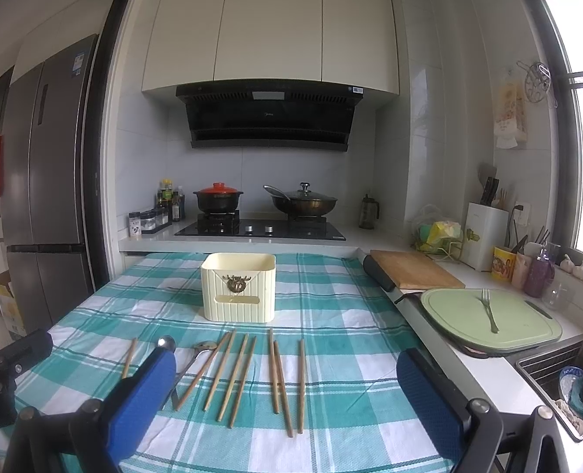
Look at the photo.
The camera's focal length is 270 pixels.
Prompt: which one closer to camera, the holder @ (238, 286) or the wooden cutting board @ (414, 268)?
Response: The holder is the nearer one.

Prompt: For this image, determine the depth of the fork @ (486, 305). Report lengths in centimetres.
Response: About 52cm.

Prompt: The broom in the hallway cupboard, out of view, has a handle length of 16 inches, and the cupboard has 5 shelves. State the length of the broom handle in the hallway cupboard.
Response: The broom handle is 16 inches long.

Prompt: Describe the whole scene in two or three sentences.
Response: This is a kitchen with a covered table in the foreground, where chopsticks and metal spoons lie in front of a cream container. Behind it, two pots sit on a black stove under a dark range hood. A tall fridge stands on the left, and a counter with cutting boards and a sink runs along the right.

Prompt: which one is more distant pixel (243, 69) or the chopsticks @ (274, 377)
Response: It would be pixel (243, 69).

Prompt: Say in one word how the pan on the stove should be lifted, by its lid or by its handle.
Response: Handle

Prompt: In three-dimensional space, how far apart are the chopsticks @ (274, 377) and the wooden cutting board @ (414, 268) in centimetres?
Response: They're about 55cm apart.

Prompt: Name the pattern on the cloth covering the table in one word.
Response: Plaid

